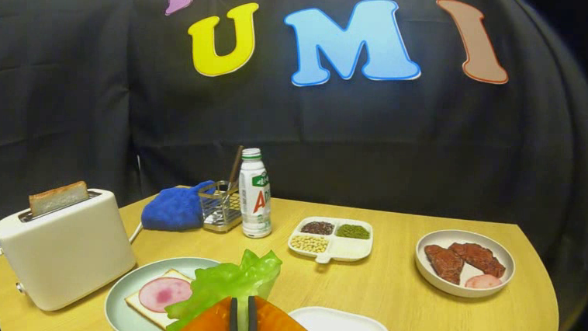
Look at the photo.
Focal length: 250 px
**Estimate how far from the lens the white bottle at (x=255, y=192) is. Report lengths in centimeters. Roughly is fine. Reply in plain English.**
The image puts the white bottle at (x=255, y=192) at a depth of 50 cm.

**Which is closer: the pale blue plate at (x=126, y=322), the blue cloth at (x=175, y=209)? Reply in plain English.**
Measured from the camera, the closer of the pale blue plate at (x=126, y=322) and the blue cloth at (x=175, y=209) is the pale blue plate.

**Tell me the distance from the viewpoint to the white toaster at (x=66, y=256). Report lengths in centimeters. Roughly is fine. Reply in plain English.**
The white toaster at (x=66, y=256) has a depth from the camera of 23 cm.

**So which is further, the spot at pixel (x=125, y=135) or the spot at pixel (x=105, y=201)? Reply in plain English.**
Of the spot at pixel (x=125, y=135) and the spot at pixel (x=105, y=201), the one farther from the camera is the spot at pixel (x=125, y=135).

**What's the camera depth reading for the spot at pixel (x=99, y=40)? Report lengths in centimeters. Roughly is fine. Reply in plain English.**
The spot at pixel (x=99, y=40) appears at a camera distance of 81 cm.

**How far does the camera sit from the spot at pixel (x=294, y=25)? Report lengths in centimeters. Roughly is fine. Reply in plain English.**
The spot at pixel (x=294, y=25) sits 66 cm from the camera.

